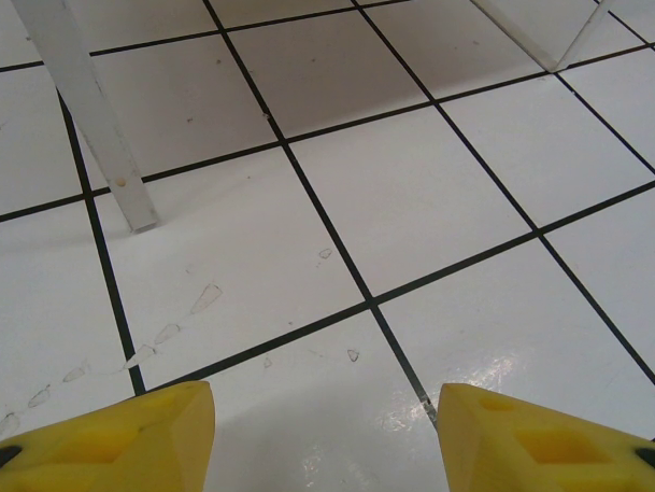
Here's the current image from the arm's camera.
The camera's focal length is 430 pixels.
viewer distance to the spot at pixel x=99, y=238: 19 centimetres.
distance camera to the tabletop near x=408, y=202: 22 centimetres.
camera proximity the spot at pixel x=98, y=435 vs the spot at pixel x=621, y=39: The spot at pixel x=98, y=435.
